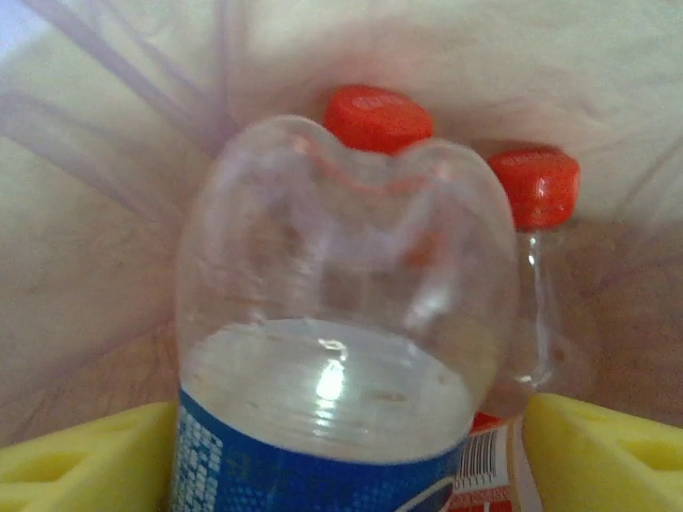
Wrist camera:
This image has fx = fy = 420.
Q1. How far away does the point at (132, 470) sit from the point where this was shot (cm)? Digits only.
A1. 7.4

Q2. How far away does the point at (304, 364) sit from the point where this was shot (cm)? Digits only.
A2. 6.6

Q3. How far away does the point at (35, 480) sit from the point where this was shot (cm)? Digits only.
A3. 6.7

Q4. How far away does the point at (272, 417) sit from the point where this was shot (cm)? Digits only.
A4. 6.1

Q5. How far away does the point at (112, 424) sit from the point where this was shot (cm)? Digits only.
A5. 8.0

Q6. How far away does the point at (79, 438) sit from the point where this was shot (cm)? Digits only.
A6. 7.4

